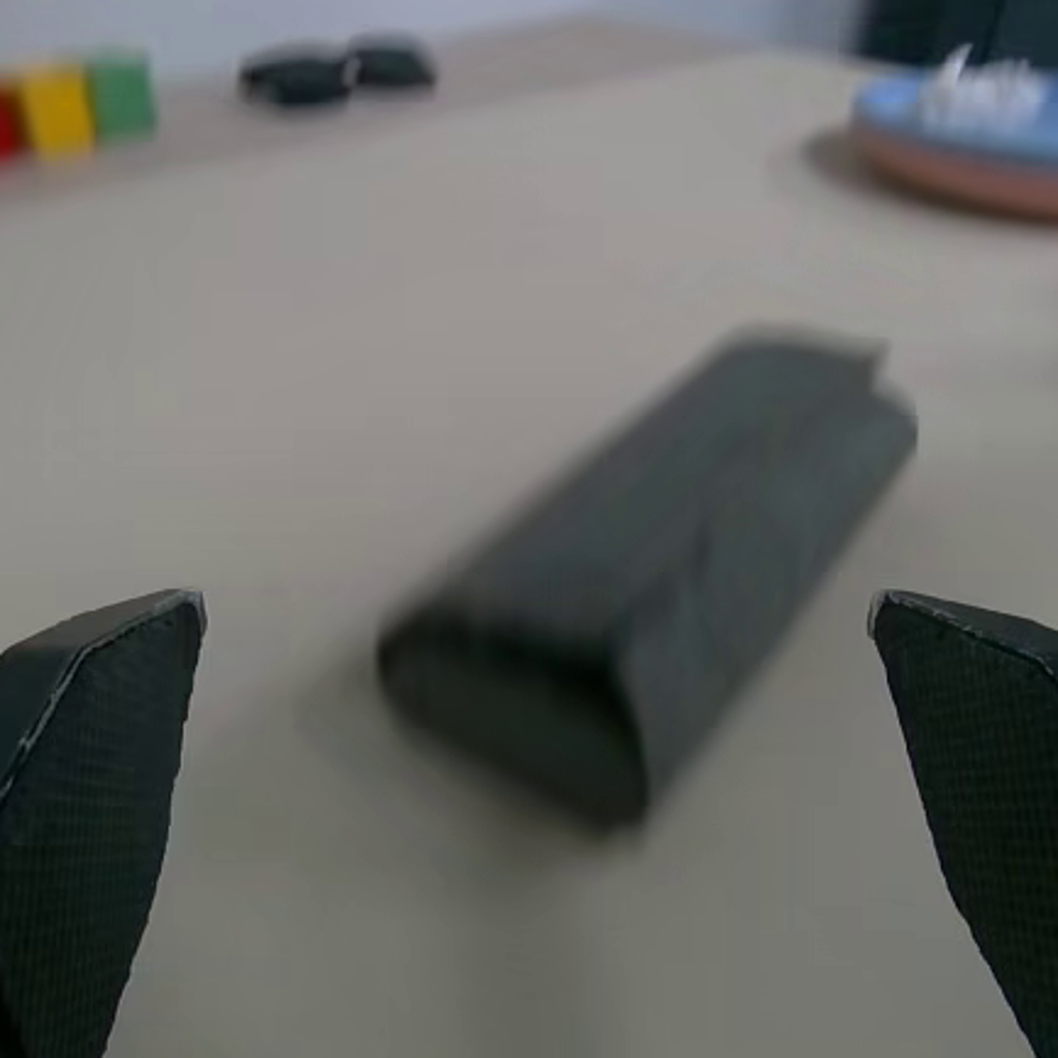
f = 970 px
> What's the distance from my viewpoint to the case @ [668, 572]? I need it in centimetres.
17.7 centimetres.
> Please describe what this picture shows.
A long, dark grey object resembling a case lies on a pale surface between two dark gripper fingers, with coloured blocks, a small black object and a blue-topped round object blurred in the background.
> From this photo, how wide is the case @ [668, 572]? I need it in centimetres.
5.7 centimetres.
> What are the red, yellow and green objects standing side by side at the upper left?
Coloured blocks
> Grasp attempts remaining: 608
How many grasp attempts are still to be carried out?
There are 608 grasp attempts remaining.
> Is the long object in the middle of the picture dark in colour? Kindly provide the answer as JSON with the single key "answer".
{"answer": "yes"}
